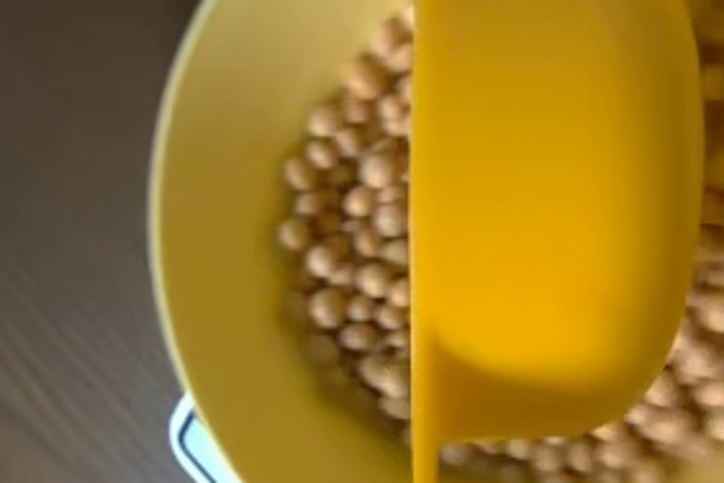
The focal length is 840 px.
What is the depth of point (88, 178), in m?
0.26
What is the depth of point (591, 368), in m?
0.09
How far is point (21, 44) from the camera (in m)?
0.27
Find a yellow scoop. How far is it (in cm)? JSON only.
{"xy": [558, 127], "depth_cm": 8.6}
